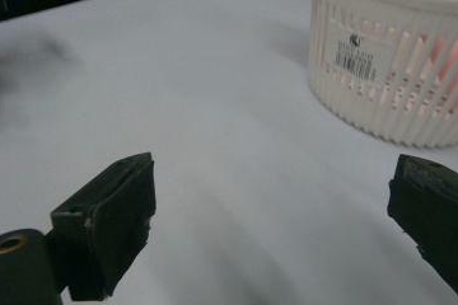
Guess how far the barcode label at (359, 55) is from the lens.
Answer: The barcode label at (359, 55) sits about 6.8 inches away.
